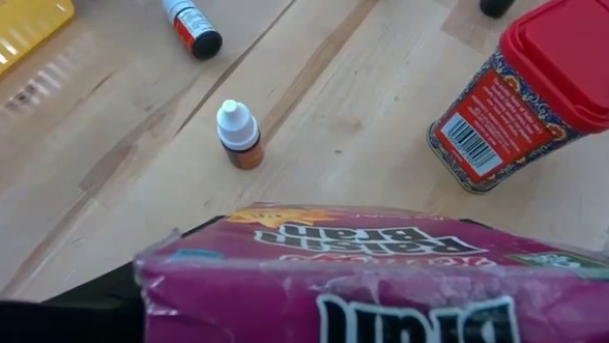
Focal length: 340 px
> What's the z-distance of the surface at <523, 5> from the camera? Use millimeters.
219 mm
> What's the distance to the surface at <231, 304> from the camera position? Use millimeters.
55 mm
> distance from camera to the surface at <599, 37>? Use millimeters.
111 mm
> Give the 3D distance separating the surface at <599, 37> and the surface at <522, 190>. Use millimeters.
88 mm
